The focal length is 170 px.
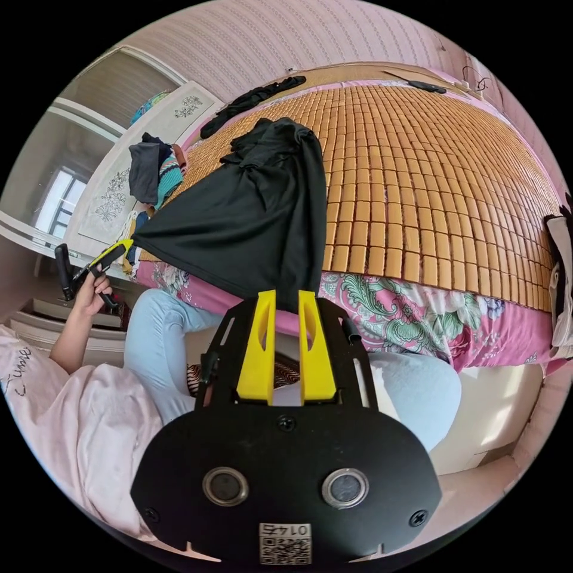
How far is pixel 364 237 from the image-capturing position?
20.5 cm

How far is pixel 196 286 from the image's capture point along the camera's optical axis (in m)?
0.374

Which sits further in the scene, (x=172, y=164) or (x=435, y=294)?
(x=172, y=164)

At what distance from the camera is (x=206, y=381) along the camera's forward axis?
6.0cm

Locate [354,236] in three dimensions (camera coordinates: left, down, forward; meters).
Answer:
(-0.094, -0.078, 0.213)

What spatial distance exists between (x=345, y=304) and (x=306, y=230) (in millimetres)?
124

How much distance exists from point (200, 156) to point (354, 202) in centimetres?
86.8

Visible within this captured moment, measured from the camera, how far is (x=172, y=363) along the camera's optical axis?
1.081 ft

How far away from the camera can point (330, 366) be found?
2.63 inches

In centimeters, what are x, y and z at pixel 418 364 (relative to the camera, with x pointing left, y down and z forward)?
(-15.3, 8.3, 14.6)

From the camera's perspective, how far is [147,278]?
0.555 metres

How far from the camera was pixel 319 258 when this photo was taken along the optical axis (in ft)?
0.729

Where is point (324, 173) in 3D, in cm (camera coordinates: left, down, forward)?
(-7.2, -22.1, 26.3)

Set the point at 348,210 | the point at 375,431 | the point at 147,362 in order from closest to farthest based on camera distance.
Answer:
the point at 375,431
the point at 348,210
the point at 147,362

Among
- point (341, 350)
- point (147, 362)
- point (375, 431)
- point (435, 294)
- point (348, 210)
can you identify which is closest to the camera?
point (375, 431)

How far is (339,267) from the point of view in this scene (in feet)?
0.711

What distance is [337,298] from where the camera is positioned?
21.7 cm

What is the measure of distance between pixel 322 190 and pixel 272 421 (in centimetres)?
29.6

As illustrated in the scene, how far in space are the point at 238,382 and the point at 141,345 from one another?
0.433 metres

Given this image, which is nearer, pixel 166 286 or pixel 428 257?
pixel 428 257

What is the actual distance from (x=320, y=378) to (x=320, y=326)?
0.028 meters

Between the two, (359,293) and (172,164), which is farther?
(172,164)

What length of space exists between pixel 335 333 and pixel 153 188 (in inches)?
38.69
